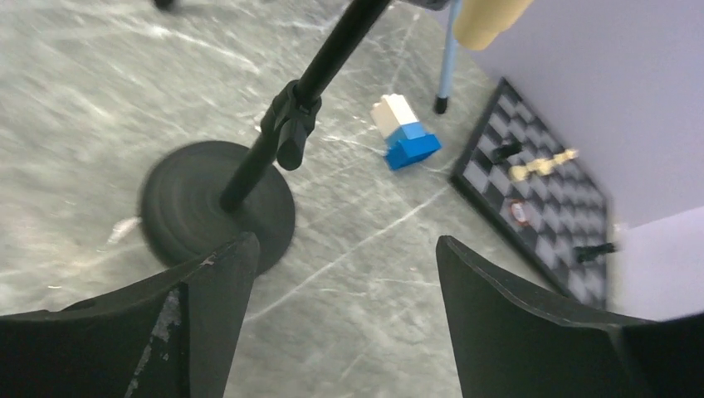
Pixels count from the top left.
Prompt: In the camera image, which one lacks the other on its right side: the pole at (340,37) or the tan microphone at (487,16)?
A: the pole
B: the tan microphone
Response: B

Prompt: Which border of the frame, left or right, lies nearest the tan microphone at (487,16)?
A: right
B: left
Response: A

